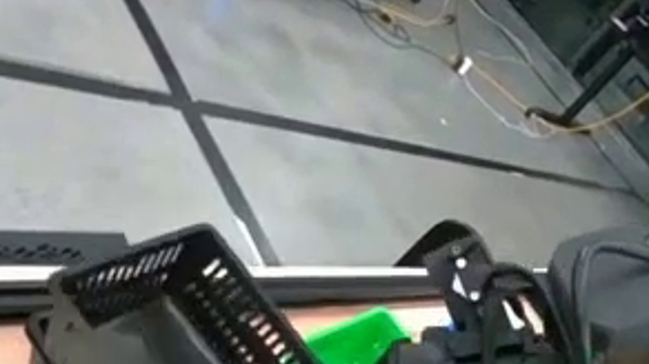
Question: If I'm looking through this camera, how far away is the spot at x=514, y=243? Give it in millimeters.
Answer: 3070

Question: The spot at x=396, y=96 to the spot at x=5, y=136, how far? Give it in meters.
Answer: 1.974

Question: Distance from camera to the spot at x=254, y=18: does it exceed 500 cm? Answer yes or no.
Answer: no

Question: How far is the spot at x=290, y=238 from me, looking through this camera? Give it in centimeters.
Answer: 217.9

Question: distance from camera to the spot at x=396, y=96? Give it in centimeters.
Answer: 345.7

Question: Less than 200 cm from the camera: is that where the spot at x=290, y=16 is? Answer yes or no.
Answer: no

